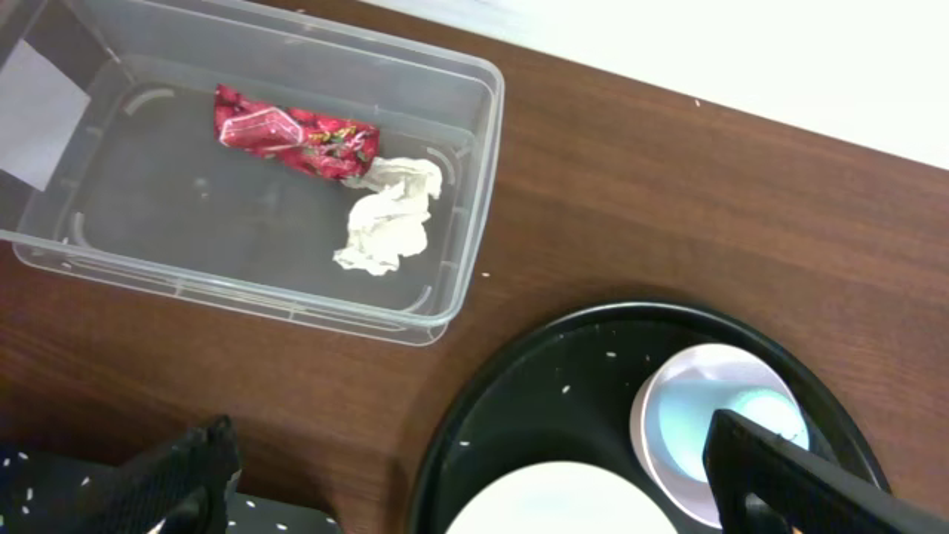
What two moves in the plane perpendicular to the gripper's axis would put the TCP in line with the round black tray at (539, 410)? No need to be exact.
0.05 meters right and 0.18 meters down
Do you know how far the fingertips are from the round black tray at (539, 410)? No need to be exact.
0.28 meters
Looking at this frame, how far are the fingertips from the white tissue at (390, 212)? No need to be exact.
0.29 meters
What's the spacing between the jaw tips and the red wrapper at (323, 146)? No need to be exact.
0.34 meters
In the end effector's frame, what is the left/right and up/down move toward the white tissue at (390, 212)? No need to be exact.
0.06 meters left and 0.05 meters down
